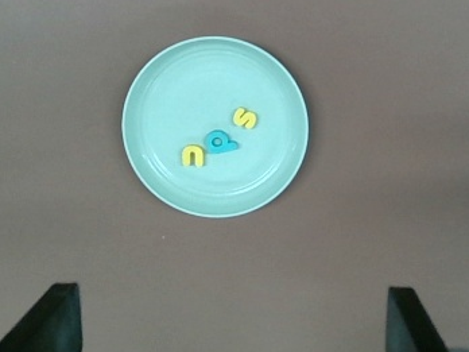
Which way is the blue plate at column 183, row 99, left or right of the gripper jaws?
left

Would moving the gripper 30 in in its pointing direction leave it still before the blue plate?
No.

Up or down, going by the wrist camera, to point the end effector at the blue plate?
up

